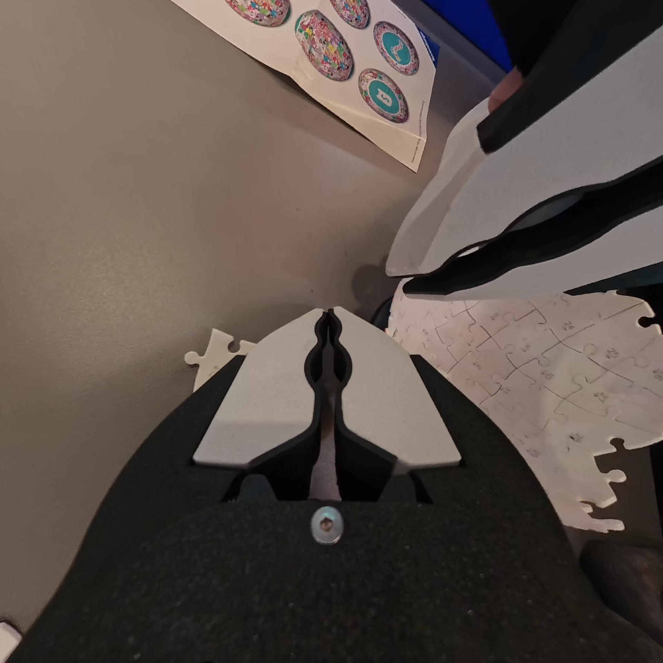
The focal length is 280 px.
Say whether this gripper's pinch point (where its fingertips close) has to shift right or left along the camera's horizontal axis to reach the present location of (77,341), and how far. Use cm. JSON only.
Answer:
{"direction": "left", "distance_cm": 9.6}

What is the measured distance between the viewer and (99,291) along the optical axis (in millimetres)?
113

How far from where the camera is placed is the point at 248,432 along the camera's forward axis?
6.9 centimetres

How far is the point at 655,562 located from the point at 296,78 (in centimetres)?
46.8

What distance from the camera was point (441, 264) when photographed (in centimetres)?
10.0

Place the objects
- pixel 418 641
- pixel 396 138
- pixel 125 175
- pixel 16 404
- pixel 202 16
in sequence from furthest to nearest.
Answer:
1. pixel 396 138
2. pixel 202 16
3. pixel 125 175
4. pixel 16 404
5. pixel 418 641

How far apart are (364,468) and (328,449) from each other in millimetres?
79

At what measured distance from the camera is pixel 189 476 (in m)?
0.06

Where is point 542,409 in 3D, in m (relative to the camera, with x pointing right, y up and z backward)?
(0.114, -0.042, -0.150)

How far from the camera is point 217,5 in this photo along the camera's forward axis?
159 millimetres

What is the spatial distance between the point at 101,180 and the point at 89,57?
0.196 ft

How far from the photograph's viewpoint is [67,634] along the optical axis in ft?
0.12

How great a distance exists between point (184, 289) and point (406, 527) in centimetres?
12.4

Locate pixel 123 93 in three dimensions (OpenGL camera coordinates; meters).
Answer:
(-0.097, 0.110, -0.129)

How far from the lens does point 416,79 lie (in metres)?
0.23

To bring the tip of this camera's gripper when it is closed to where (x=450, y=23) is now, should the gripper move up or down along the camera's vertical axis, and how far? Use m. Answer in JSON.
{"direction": "up", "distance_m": 0.283}

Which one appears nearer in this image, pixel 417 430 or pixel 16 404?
pixel 417 430

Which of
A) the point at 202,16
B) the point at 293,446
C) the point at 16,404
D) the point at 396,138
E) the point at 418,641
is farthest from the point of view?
the point at 396,138

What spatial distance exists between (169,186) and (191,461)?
12.8 cm

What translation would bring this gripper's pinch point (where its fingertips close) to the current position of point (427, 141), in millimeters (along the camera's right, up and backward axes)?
(78, 142, -79)

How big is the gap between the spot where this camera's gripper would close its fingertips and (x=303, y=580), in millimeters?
111

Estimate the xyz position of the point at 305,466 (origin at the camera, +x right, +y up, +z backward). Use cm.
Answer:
(-0.7, -3.6, -7.4)

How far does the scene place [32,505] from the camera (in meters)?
0.10

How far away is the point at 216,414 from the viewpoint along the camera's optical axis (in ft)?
0.24

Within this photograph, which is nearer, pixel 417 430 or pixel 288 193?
pixel 417 430

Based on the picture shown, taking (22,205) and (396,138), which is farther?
(396,138)
